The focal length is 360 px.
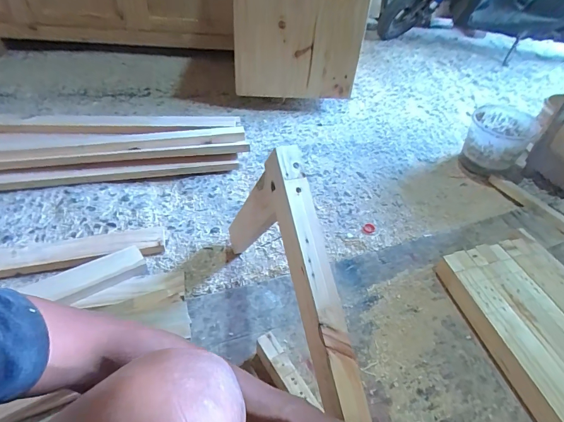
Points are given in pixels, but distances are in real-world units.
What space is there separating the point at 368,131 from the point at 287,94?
1.153 ft

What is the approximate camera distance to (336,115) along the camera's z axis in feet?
4.928

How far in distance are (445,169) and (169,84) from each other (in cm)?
122.4

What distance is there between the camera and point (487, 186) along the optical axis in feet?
3.931

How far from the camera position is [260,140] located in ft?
4.435

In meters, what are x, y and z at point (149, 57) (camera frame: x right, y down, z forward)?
(-0.642, -0.749, 1.734)

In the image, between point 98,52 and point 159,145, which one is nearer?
point 159,145

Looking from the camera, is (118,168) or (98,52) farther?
(98,52)

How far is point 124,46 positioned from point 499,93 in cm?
184.3

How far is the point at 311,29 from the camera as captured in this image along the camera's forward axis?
4.046 ft

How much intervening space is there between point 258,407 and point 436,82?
1797 millimetres

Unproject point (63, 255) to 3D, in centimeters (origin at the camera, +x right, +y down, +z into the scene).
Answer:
(-53.7, 10.9, 87.7)

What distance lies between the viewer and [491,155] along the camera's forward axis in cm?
118.1

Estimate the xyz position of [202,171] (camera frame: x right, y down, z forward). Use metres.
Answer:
(-0.260, -0.129, 1.172)

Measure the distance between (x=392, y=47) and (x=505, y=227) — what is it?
142.3 cm

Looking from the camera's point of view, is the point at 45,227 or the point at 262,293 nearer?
the point at 262,293

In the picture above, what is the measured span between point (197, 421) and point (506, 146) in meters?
1.235

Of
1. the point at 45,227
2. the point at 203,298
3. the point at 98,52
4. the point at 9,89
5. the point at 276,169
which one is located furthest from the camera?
the point at 98,52

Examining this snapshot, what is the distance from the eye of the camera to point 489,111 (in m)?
1.224

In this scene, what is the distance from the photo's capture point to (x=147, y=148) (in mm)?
1148

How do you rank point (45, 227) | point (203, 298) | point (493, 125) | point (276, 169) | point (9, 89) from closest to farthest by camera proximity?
point (276, 169) < point (203, 298) < point (45, 227) < point (493, 125) < point (9, 89)

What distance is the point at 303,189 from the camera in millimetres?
512

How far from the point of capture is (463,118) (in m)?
1.504
